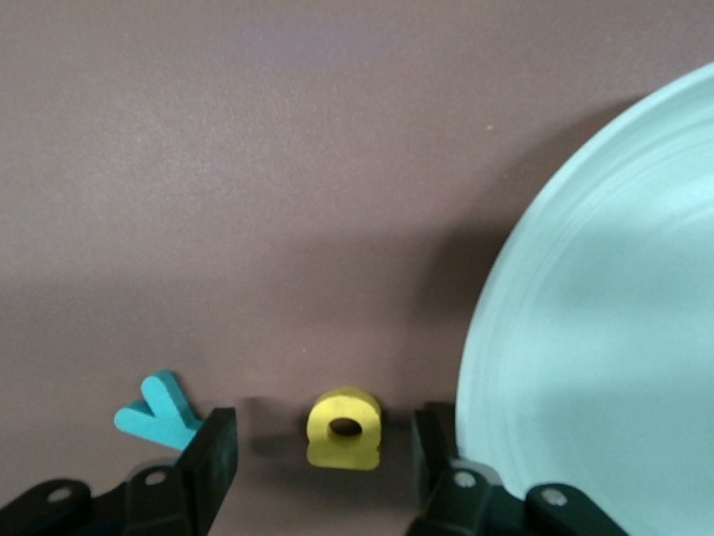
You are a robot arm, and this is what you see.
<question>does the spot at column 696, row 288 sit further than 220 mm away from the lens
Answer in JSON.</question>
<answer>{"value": false}</answer>
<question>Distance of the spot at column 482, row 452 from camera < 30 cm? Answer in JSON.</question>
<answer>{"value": true}</answer>
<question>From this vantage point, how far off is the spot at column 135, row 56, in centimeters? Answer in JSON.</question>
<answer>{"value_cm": 15.2}</answer>
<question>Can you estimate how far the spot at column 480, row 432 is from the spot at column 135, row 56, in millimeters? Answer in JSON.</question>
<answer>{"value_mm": 156}</answer>
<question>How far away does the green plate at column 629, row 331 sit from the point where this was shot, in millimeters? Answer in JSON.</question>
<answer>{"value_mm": 148}</answer>
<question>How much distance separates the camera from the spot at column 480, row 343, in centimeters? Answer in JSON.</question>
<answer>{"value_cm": 12.8}</answer>
